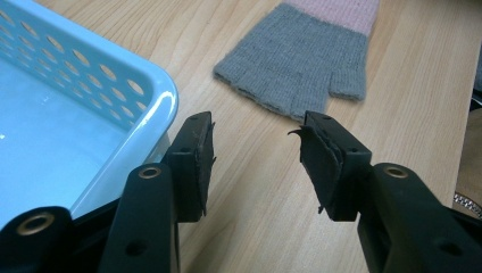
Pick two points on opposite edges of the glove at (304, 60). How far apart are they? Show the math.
True span ≈ 12.6 cm
Opposite edges: (223, 60), (365, 60)
Span in the image = 365 - 223 = 142 px
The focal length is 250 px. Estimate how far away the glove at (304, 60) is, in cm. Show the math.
Depth = focal length × true span / span in the image = 250 × 12.6 / 142 = 22.2 cm
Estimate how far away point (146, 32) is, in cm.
21.0
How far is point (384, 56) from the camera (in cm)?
22.5
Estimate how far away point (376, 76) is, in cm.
21.4
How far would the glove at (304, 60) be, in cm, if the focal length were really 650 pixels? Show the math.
Depth = focal length × true span / span in the image = 650 × 12.6 / 142 = 57.7 cm
